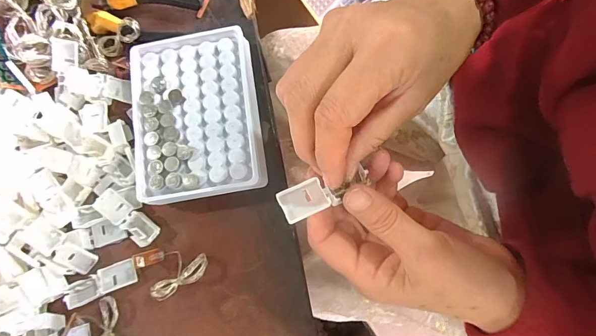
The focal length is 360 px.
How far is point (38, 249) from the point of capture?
287 millimetres

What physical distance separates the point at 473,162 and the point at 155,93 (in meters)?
0.30

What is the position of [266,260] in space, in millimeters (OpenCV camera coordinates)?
(-25, 72, 285)

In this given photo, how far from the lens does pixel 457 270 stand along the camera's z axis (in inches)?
7.57

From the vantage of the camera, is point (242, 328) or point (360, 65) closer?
point (360, 65)

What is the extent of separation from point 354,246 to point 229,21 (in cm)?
22.9

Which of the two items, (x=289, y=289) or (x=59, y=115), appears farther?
(x=59, y=115)

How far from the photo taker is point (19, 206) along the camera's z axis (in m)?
0.29

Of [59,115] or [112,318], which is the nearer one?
[112,318]

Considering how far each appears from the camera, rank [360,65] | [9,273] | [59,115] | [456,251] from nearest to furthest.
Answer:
1. [360,65]
2. [456,251]
3. [9,273]
4. [59,115]

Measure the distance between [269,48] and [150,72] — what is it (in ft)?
0.62

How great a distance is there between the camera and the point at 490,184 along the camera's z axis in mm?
352

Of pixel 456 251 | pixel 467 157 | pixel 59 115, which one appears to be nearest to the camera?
pixel 456 251

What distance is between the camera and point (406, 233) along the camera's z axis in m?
0.20

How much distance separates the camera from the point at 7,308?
268mm

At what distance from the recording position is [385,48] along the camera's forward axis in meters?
0.16

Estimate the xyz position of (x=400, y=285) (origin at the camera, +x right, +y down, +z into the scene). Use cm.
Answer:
(5.8, 6.7, 20.6)

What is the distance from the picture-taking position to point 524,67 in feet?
1.04

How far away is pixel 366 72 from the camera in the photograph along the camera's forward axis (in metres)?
0.16

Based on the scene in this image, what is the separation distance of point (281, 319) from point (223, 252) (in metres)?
0.07

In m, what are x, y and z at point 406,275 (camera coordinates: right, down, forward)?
(0.062, 0.061, 0.207)

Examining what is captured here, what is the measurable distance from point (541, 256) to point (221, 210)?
0.893ft

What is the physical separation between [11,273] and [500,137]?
42.4 centimetres
